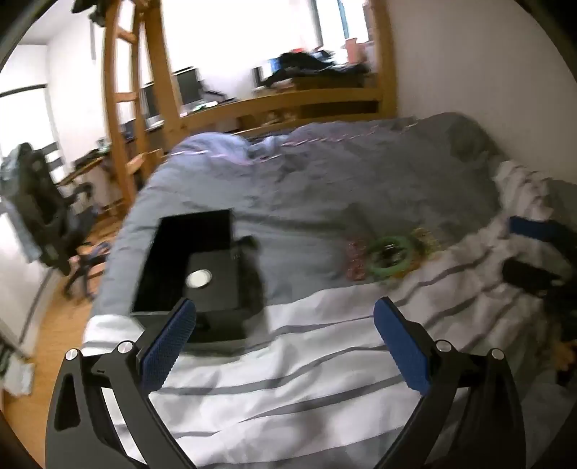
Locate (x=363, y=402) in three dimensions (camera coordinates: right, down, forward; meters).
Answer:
(0.070, 0.148, 0.155)

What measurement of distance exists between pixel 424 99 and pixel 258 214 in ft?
3.417

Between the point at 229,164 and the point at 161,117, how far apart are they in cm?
52.3

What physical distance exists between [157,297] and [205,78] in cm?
212.1

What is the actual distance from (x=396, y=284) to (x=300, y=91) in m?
0.944

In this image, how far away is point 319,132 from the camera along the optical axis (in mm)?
657

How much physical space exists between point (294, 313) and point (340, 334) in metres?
0.056

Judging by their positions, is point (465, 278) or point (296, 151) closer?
point (465, 278)

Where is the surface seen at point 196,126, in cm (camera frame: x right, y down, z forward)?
(-38.9, -49.5, 81.7)

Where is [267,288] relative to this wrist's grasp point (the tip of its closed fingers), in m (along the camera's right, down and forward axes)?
(-0.024, 0.026, 0.145)

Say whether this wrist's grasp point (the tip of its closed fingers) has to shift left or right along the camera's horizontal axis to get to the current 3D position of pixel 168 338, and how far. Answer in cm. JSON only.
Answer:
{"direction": "left", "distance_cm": 4.8}

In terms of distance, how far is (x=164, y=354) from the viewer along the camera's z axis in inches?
2.75

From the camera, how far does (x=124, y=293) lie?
0.793 ft

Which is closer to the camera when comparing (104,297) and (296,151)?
(104,297)

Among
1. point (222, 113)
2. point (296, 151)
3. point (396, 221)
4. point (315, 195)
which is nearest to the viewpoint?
point (396, 221)

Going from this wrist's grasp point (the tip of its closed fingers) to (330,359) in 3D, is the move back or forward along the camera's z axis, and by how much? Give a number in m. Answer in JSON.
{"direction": "forward", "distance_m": 0.064}

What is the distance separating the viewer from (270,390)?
17.1 cm

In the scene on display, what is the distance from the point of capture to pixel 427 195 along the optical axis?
0.378m

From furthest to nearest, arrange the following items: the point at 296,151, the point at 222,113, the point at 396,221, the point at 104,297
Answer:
the point at 222,113 → the point at 296,151 → the point at 396,221 → the point at 104,297

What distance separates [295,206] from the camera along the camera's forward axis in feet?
1.282

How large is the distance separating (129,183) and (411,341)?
2.641 feet

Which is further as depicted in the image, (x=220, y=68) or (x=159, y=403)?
(x=220, y=68)

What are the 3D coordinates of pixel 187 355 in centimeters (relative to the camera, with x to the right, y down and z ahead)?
(-11.1, 12.9, 20.6)

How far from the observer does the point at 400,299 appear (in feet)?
0.801

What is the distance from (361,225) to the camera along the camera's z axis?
33.6 centimetres

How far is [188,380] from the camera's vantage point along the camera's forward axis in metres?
0.184

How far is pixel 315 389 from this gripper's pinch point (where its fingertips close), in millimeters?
112
